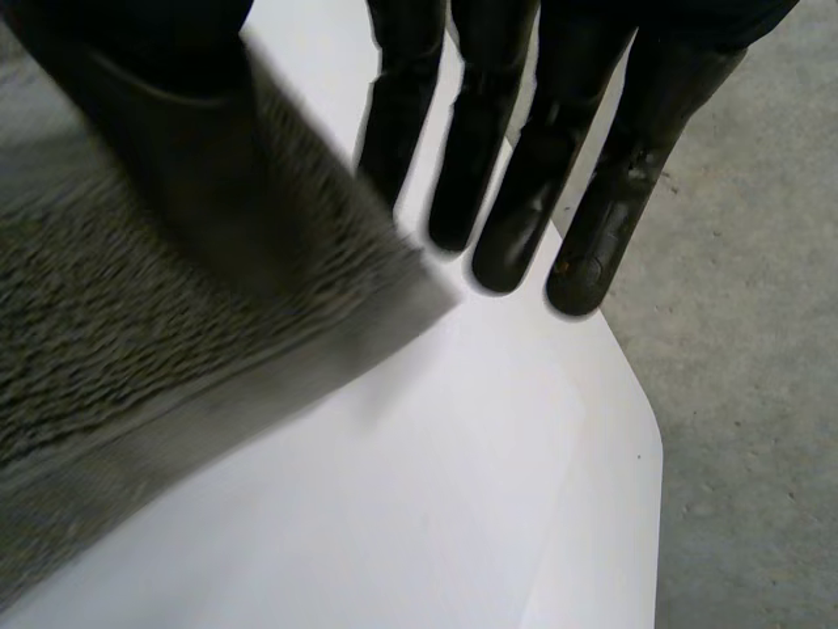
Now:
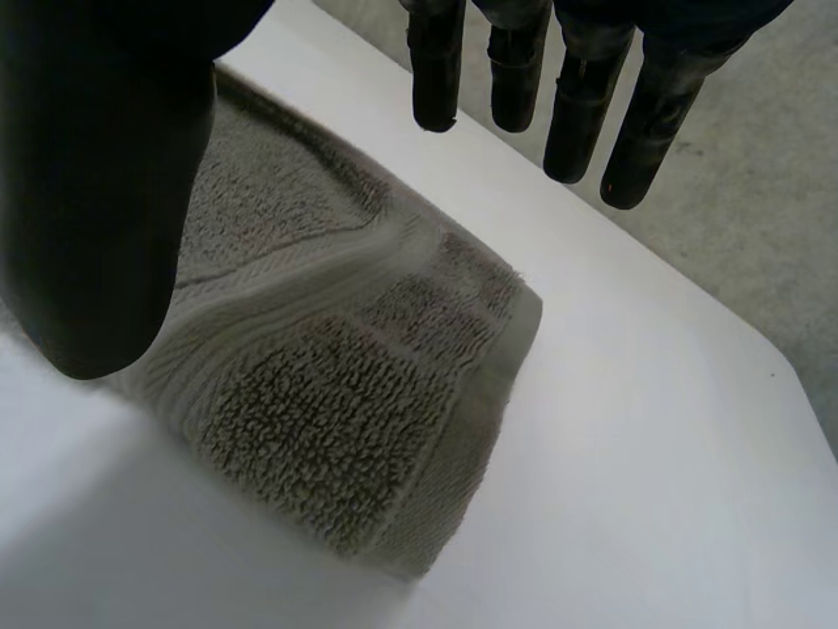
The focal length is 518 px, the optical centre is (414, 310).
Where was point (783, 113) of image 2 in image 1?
[778, 184]
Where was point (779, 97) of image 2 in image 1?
[783, 165]
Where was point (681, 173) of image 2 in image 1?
[647, 204]
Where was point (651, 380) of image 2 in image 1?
[488, 453]
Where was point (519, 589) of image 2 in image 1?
out of view
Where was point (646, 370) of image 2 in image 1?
[489, 436]
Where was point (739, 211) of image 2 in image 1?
[685, 271]
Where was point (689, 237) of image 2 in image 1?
[624, 277]
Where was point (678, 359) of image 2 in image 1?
[541, 425]
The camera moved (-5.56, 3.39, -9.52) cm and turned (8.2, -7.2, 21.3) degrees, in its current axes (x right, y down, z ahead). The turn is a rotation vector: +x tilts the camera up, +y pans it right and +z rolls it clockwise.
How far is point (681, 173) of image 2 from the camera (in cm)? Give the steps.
Match in image 1: (647, 204)
Lens distortion: small
With the camera's turn undone = (647, 204) rotated by (-8.2, 7.2, -21.3) degrees = (676, 183)
Shift in y = 183 − 173 = 10 px
Pixels from centre = 183 − 310 = -127 px
Depth = (focal length × move down − pixels from centre × move ahead) / shift = (518 × 3.39 − (-127) × (-9.52)) / 10 = (1756.02 − 1209.04) / 10 = 546.98 / 10 = 54.7 cm
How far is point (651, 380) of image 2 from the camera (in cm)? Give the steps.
Match in image 1: (488, 453)
Lens distortion: small
With the camera's turn undone = (488, 453) rotated by (-8.2, 7.2, -21.3) degrees = (626, 488)
Shift in y = 488 − 380 = 108 px
Pixels from centre = 488 − 310 = 178 px
Depth = (focal length × move down − pixels from centre × move ahead) / shift = (518 × 3.39 − 178 × (-9.52)) / 108 = (1756.02 − (-1694.56)) / 108 = 3450.58 / 108 = 31.9 cm
